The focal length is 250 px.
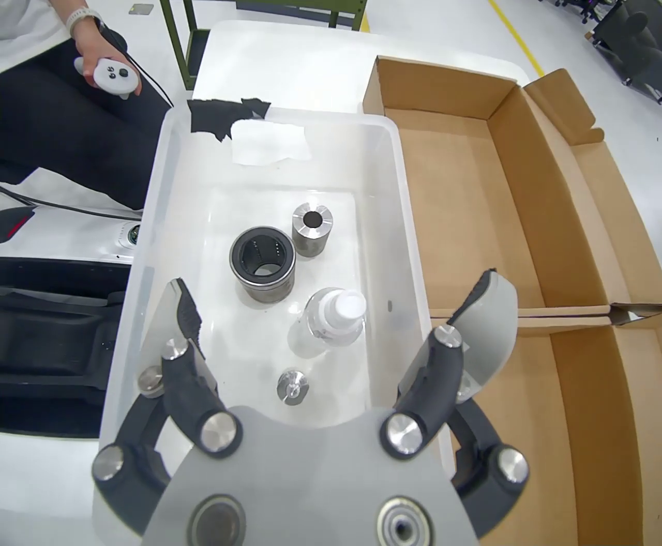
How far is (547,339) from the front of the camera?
26.5cm

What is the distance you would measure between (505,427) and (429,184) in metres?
0.282

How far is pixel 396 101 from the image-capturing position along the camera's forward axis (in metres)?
0.343

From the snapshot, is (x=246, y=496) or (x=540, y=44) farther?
(x=540, y=44)

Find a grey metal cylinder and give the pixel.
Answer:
[312, 231]

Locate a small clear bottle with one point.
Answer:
(335, 321)

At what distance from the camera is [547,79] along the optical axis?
0.302m

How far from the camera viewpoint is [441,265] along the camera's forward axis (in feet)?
0.918

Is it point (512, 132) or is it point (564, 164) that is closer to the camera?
point (564, 164)

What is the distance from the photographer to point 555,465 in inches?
8.77

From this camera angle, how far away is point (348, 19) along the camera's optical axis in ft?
4.592

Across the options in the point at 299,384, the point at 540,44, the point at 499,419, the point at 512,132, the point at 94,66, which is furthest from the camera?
the point at 540,44

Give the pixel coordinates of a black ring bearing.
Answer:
(263, 268)

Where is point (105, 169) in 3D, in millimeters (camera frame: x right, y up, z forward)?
(-408, 176, 445)

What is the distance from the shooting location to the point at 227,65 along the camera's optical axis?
1.159ft

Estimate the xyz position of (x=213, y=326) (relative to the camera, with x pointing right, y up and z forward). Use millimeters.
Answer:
(-104, -60, 234)

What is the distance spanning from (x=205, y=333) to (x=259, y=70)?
375 mm

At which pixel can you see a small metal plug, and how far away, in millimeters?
(294, 387), 183 millimeters

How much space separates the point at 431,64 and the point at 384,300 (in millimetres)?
308

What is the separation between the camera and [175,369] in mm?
76

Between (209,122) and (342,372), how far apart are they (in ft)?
0.835
